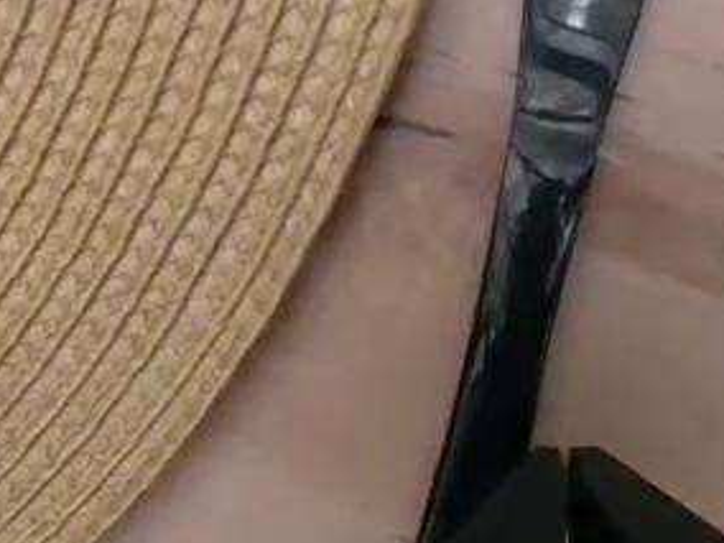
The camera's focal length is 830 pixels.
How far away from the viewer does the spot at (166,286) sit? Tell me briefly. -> Roughly 117 mm.
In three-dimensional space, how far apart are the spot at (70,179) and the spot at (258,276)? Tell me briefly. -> Looks like 28 mm.
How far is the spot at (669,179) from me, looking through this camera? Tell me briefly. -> About 105 mm from the camera.
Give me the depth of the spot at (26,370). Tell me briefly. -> Approximately 121 mm.
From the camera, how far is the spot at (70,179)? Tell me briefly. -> Estimated at 118 mm.
